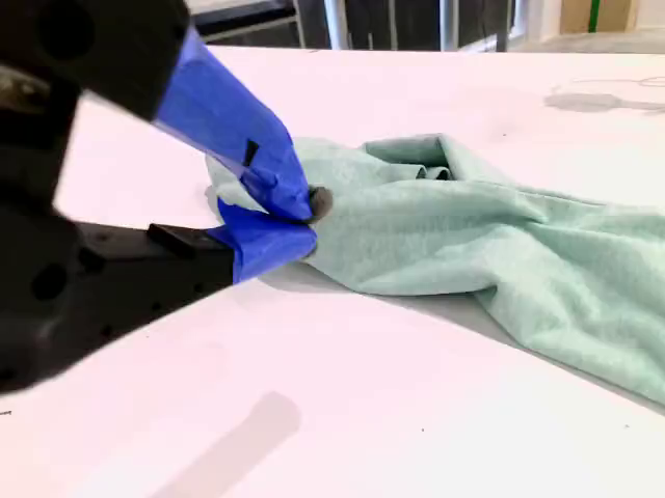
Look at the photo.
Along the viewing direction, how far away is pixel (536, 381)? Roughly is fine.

13 cm.

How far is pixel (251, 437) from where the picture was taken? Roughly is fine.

12 cm.

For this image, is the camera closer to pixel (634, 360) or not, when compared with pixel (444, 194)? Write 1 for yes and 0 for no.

1

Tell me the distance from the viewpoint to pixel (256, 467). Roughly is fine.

12 cm.

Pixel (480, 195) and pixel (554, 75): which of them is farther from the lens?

Pixel (554, 75).

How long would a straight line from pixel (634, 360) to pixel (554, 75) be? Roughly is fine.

41 cm.

